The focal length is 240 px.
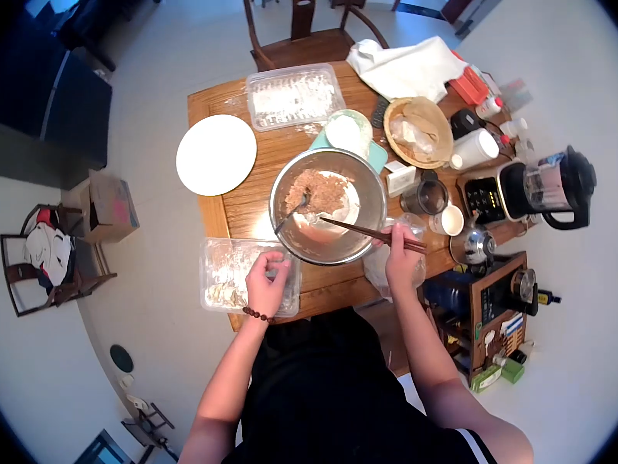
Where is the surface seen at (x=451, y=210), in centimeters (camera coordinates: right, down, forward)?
(41.9, -6.1, 60.8)

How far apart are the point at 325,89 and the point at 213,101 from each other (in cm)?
36.0

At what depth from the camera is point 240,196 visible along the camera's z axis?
64.6 cm

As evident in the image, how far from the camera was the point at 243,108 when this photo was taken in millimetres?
640

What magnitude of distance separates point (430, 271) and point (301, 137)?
0.574 metres

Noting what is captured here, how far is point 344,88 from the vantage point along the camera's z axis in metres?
0.683

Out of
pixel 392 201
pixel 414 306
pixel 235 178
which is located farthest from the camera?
pixel 392 201

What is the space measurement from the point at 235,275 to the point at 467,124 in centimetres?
86.9

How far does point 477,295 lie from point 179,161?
1.233m

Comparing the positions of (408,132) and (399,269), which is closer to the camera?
(399,269)

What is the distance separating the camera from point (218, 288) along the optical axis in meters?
0.634

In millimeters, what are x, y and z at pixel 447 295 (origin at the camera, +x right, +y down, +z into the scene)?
(830, 383, 1213)

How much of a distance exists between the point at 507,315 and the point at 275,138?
1.338 m

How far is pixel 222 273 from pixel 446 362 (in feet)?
1.969

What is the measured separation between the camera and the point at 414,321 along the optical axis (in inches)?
15.07

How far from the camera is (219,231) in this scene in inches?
25.33

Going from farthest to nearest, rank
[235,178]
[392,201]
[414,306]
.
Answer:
[392,201], [235,178], [414,306]

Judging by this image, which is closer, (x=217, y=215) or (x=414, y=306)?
(x=414, y=306)

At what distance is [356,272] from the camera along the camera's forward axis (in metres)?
0.692

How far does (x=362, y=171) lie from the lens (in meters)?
0.554

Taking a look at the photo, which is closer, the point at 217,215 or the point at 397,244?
the point at 397,244

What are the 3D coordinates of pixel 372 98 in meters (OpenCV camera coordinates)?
(0.210, -0.442, 0.682)

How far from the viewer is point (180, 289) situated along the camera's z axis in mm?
1404
